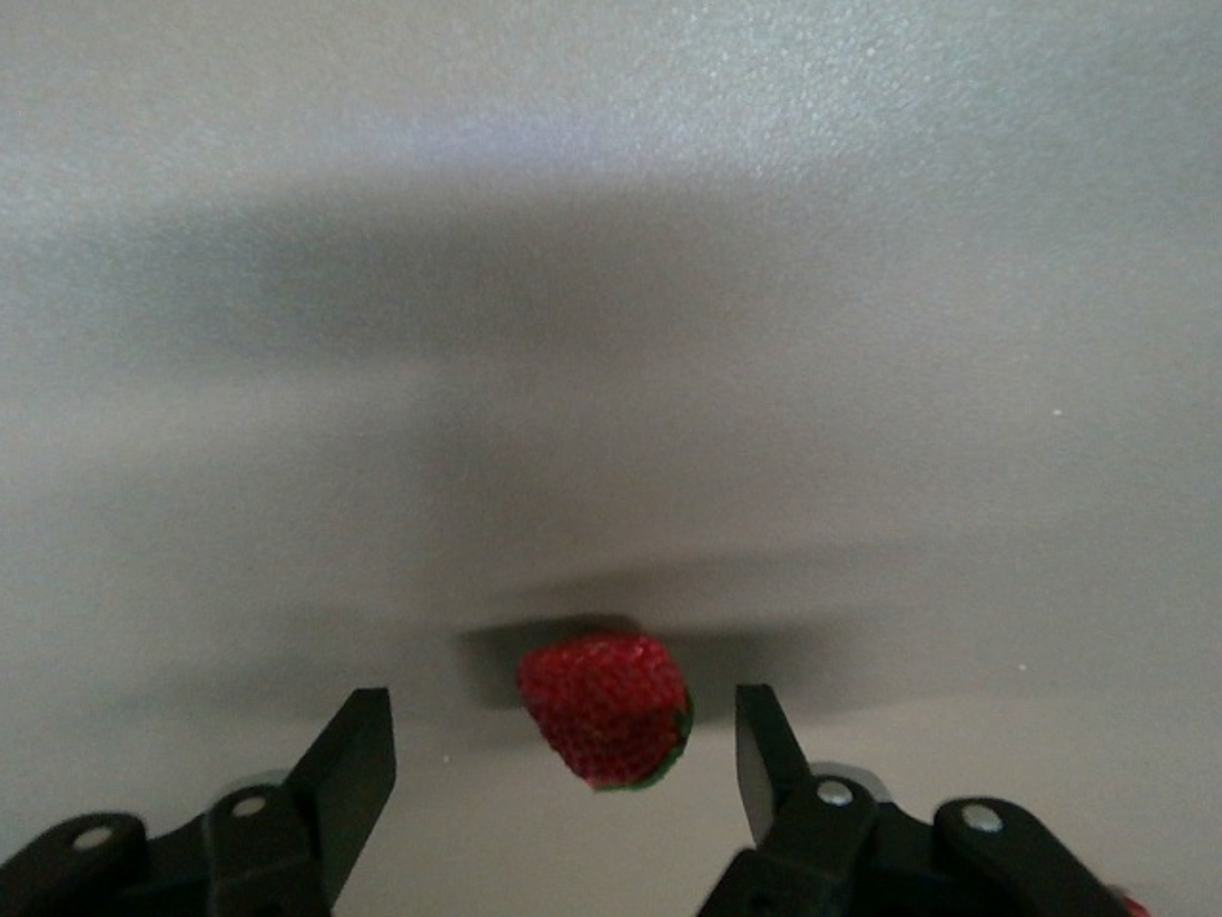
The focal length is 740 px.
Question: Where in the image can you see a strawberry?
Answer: 602,709

